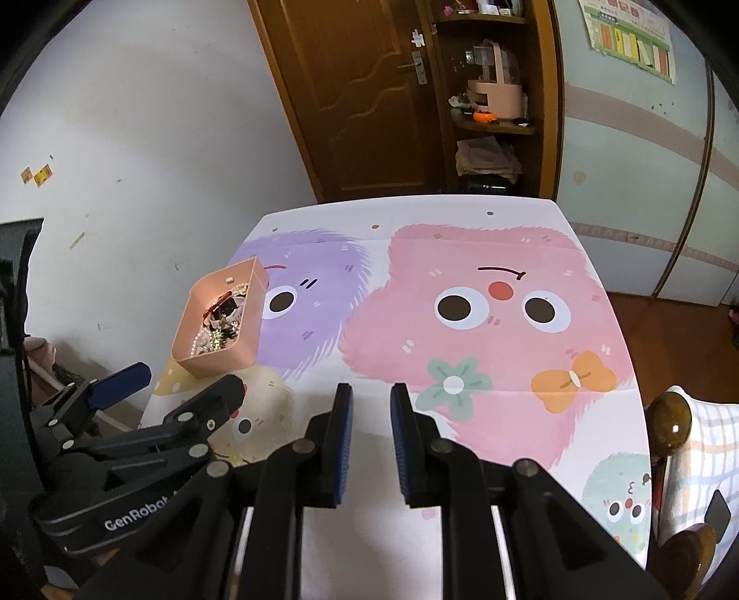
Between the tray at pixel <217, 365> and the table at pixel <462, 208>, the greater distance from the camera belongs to the table.
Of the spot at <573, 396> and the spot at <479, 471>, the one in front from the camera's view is the spot at <479, 471>.
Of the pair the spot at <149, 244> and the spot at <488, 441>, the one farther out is the spot at <149, 244>.
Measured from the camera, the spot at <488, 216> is 452 millimetres away.
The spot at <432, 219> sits 474 millimetres from the camera.
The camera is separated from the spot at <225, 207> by 1038 millimetres.
